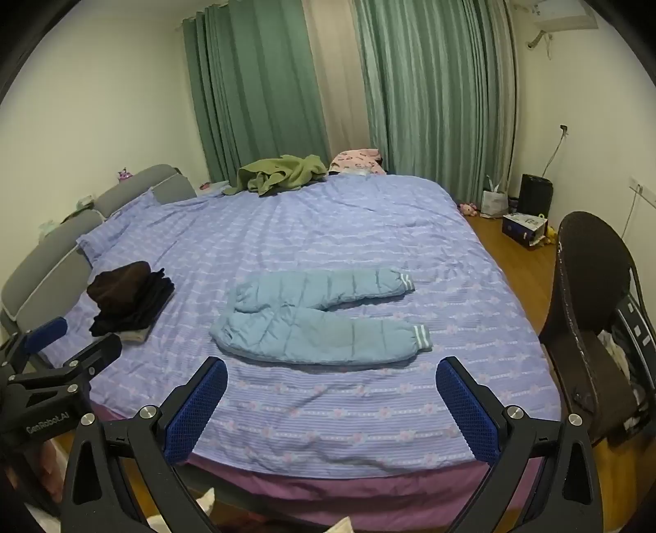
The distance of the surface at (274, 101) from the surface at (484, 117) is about 6.5 ft.
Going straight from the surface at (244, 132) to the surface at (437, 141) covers 6.1 ft.
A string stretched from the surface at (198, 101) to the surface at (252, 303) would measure 8.3 ft.
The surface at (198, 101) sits 6.0 ft from the camera.
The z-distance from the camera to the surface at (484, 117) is 5.4 ft.
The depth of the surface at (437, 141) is 6.4 ft.
